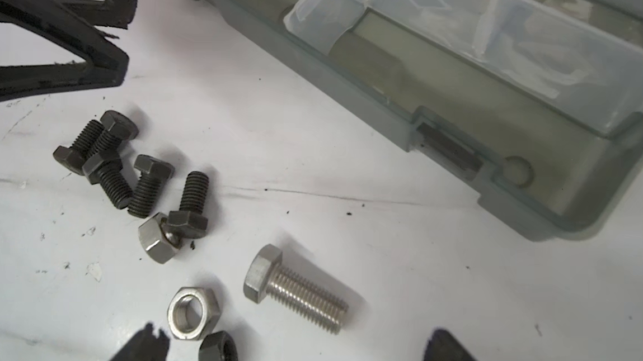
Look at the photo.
Which way should the black hex nut @ (217, 355) slide to reach the nearer side edge of the photo, right or left?
[1] right
[2] left
Answer: [2] left
To slide the black hex nut @ (217, 355) to the horizontal centre of the photo, which way should it move, left or right?
[1] left
[2] right
Answer: [2] right
